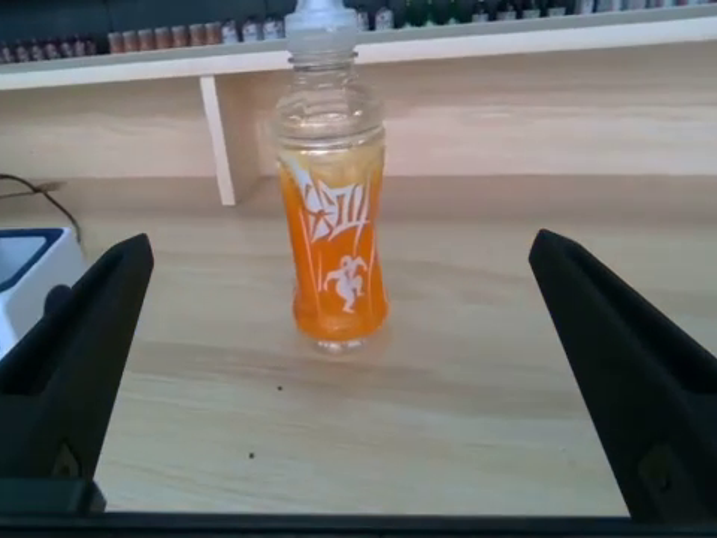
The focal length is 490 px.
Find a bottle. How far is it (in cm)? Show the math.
Position in the image: (329, 112)
Endpoints: (279, 177), (381, 174)
Apparent span = sqrt((381 - 279)^2 + (177 - 174)^2) = 102 px
Physical span: about 5.9 cm
Depth = focal length * physical span / apparent span = 490 * 5.9 / 102 = 28.3 cm
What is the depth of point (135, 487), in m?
0.26
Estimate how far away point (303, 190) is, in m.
0.28
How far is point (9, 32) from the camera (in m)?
2.27
